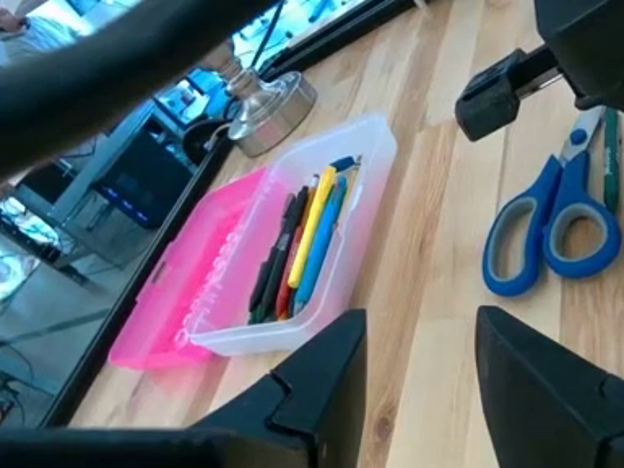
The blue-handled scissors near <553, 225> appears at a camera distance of 272 mm.
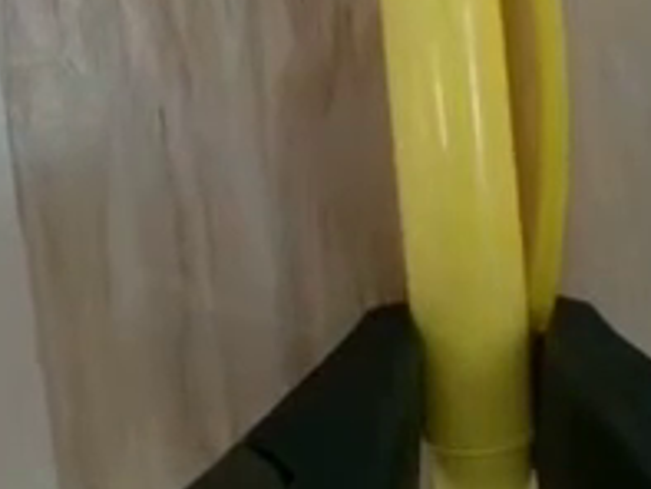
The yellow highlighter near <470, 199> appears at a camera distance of 92 mm.
